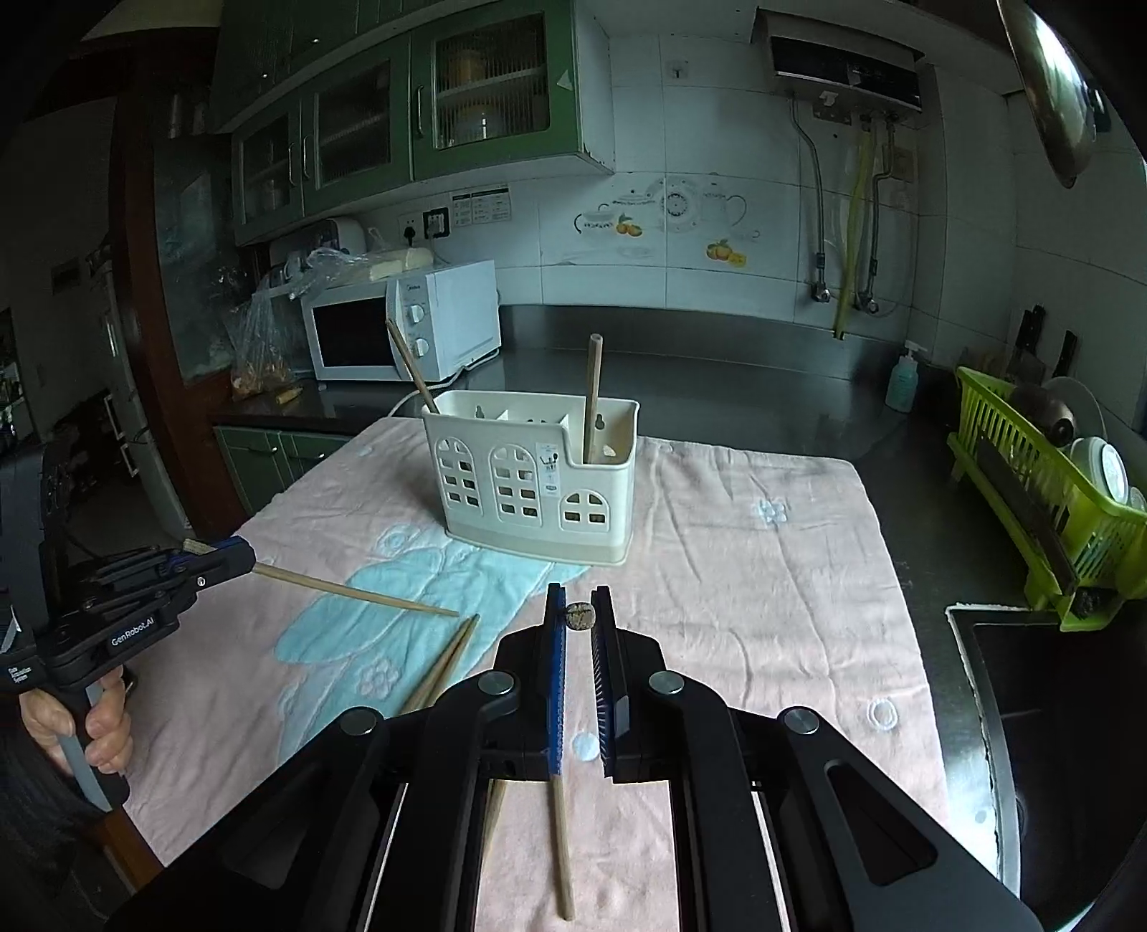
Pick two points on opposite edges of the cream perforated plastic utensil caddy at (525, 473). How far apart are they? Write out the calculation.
Physical span ≈ 15.7 cm
Opposite edges: (521, 554), (531, 393)
Span in pixels = √((531 − 521)² + (554 − 393)²) = 161 px
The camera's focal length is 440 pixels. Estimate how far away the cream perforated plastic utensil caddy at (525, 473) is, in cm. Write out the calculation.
Depth = focal length × physical span ÷ span in pixels = 440 × 15.7 ÷ 161 = 42.9 cm
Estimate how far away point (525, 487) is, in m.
0.391
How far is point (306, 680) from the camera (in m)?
0.301
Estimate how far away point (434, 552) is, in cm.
44.3
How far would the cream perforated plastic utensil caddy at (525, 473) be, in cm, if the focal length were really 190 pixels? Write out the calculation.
Depth = focal length × physical span ÷ span in pixels = 190 × 15.7 ÷ 161 = 18.5 cm
